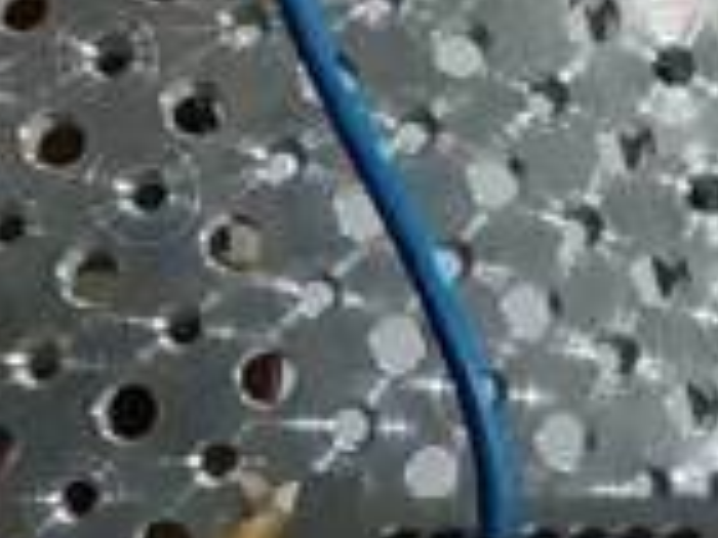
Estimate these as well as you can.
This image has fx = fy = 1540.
Depth reading at pixel (x=489, y=335)? Write numbers in words.
Twenty-two centimetres.

Depth reading at pixel (x=664, y=38)? Write numbers in words.
Twenty-three centimetres.

Checking: how far is pixel (x=664, y=38) from pixel (x=525, y=53)? Write numbers in words.
Two centimetres.

